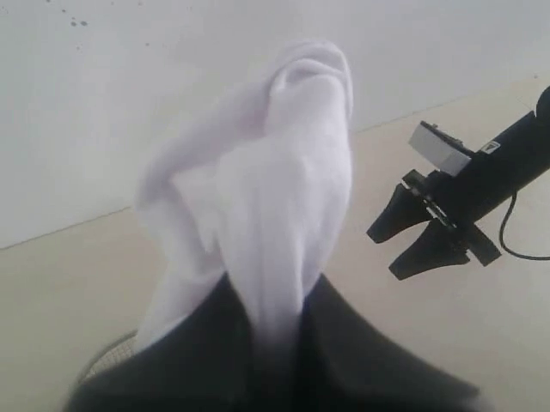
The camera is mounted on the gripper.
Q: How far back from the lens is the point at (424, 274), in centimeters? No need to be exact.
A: The point at (424, 274) sits about 64 centimeters away.
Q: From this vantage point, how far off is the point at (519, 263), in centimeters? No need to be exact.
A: The depth is 67 centimeters.
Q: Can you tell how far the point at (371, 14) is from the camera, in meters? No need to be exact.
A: That's 0.63 meters.
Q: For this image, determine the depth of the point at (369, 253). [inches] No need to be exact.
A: 26 inches.
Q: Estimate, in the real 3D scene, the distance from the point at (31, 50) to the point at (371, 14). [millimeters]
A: 450 millimeters or so.
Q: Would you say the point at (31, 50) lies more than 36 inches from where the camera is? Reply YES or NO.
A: NO
